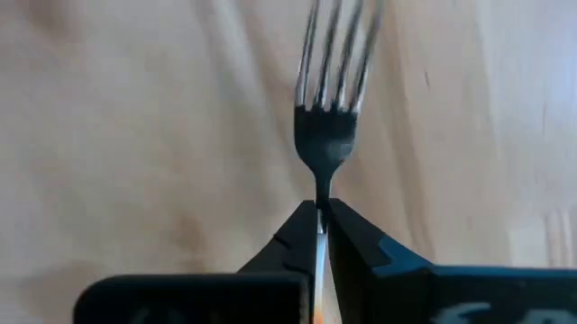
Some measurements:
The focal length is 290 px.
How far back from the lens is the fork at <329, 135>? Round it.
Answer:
Relative to the camera, the fork at <329, 135> sits at a depth of 10 cm.
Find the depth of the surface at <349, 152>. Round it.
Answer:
The surface at <349, 152> appears at a camera distance of 11 cm.
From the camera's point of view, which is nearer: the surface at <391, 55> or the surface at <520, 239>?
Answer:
Between the surface at <391, 55> and the surface at <520, 239>, the one that comes first in depth is the surface at <391, 55>.
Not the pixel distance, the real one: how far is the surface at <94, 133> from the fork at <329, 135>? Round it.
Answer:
The direct distance between the surface at <94, 133> and the fork at <329, 135> works out to 9 cm.
